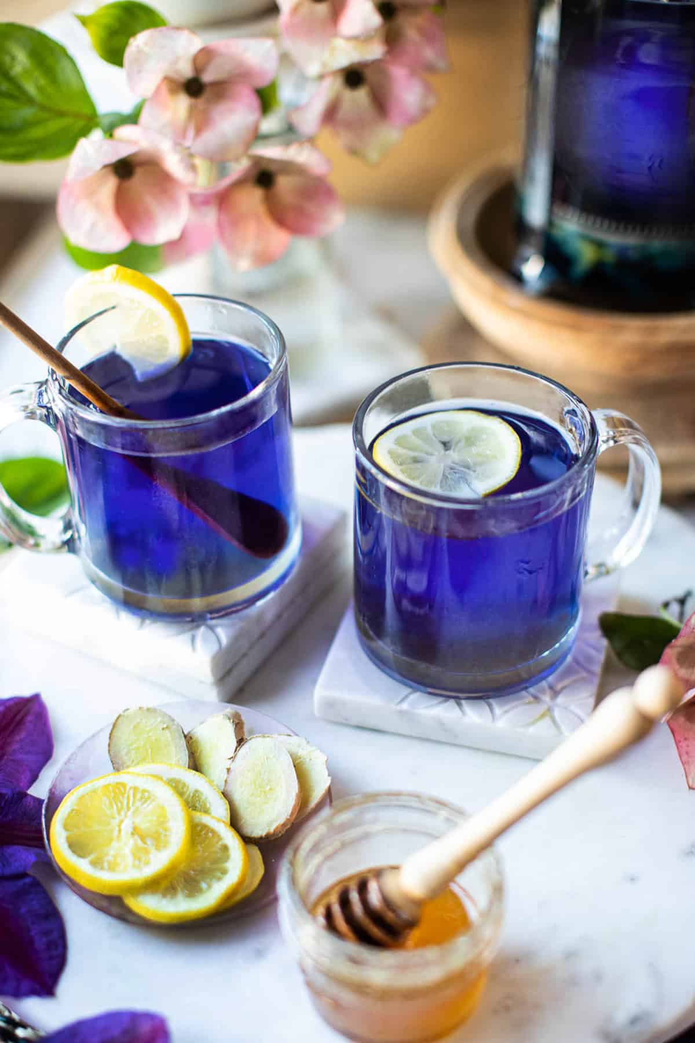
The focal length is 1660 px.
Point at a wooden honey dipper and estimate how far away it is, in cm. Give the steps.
Location: (457, 848)
Endpoints: (342, 936), (676, 679)
Apparent size = √((676 − 342)² + (936 − 679)²) = 421 px
Actual size ≈ 12.7 cm
Depth = focal length × actual size / apparent size = 1660 × 12.7 / 421 = 50.1 cm
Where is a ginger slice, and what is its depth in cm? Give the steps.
Location: (262, 788)
Endpoints: (262, 735), (263, 839)
Apparent size = √((263 − 262)² + (839 − 735)²) = 104 px
Actual size ≈ 3.5 cm
Depth = focal length × actual size / apparent size = 1660 × 3.5 / 104 = 55.9 cm
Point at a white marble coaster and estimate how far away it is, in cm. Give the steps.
Location: (478, 714)
Endpoints: (314, 706), (597, 683)
Apparent size = √((597 − 314)² + (706 − 683)²) = 284 px
Actual size ≈ 10.2 cm
Depth = focal length × actual size / apparent size = 1660 × 10.2 / 284 = 59.6 cm
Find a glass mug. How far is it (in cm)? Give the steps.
Location: (491, 544)
Endpoints: (413, 685), (560, 385)
Apparent size = √((560 − 413)² + (685 − 385)²) = 334 px
Actual size ≈ 11.6 cm
Depth = focal length × actual size / apparent size = 1660 × 11.6 / 334 = 57.7 cm
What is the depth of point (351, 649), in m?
0.618
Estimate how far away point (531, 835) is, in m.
0.567
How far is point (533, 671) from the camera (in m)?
0.593
